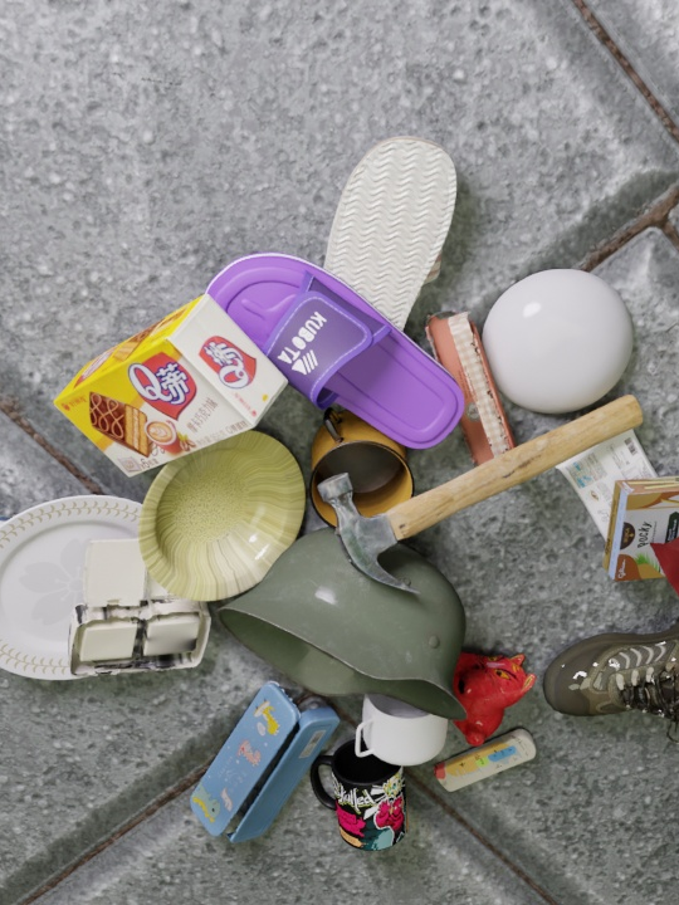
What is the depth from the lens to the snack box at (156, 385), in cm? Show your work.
Opposite edges: (92, 442), (256, 345)
Actual span parallel to the image plane: about 17.5 cm
Span in the image = sqrt((256 - 92)^2 + (442 - 345)^2) = 191 px
Focal length: about 1150 px
Depth = focal length * actual span / span in the image = 1150 * 17.5 / 191 = 105.4 cm
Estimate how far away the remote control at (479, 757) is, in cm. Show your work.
Opposite edges: (437, 780), (533, 739)
Actual span parallel to the image plane: about 12.2 cm
Span in the image = sqrt((533 - 437)^2 + (780 - 739)^2) = 104 px
Depth = focal length * actual span / span in the image = 1150 * 12.2 / 104 = 134.9 cm
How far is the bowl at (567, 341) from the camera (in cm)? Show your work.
Opposite edges: (482, 341), (634, 341)
Actual span parallel to the image plane: about 14.8 cm
Span in the image = 634 - 482 = 152 px
Depth = focal length * actual span / span in the image = 1150 * 14.8 / 152 = 112.0 cm
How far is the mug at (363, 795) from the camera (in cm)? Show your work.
Opposite edges: (353, 740), (353, 847)
Actual span parallel to the image plane: about 12.3 cm
Span in the image = 847 - 740 = 107 px
Depth = focal length * actual span / span in the image = 1150 * 12.3 / 107 = 132.2 cm
